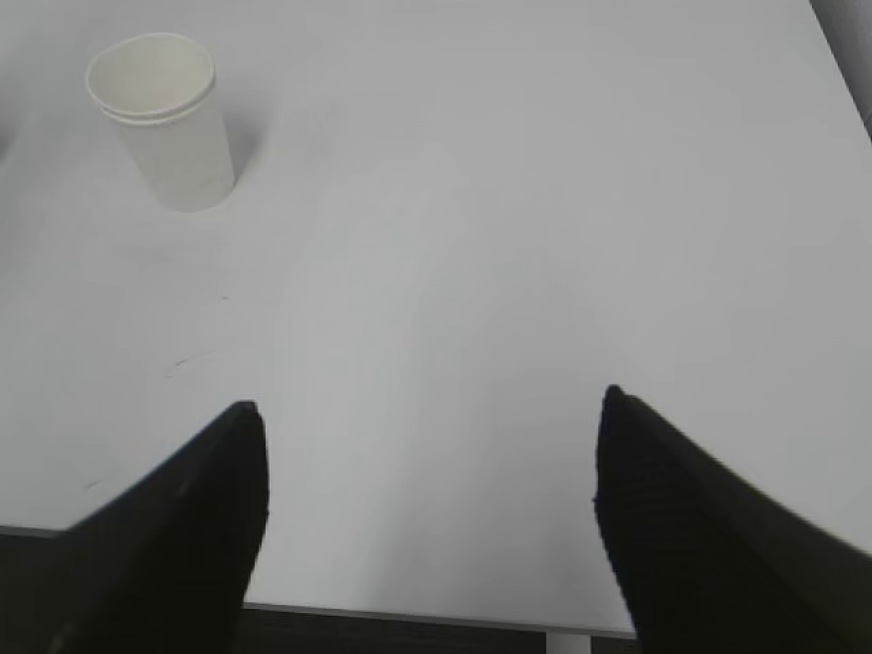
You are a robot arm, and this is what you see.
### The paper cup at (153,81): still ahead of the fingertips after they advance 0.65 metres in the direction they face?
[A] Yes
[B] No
[B] No

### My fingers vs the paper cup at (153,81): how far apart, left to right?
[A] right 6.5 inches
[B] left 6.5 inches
[B] left 6.5 inches

